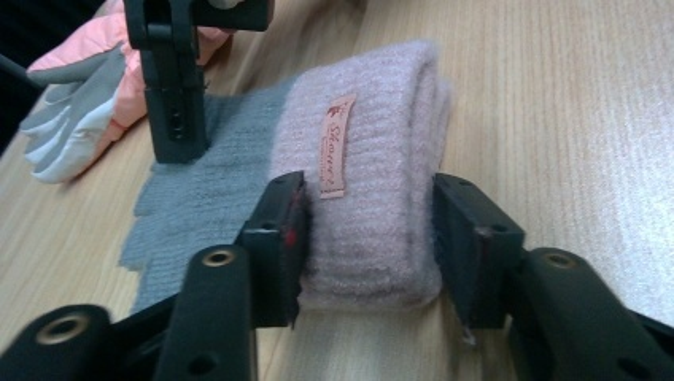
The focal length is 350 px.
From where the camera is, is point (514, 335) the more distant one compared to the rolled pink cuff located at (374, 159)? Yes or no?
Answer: No
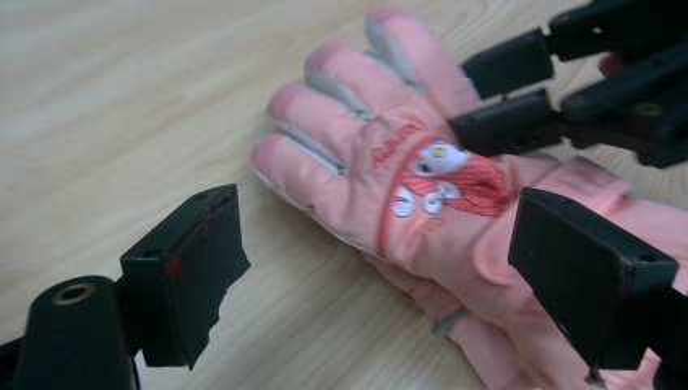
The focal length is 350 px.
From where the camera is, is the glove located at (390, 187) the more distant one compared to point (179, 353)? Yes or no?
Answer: Yes
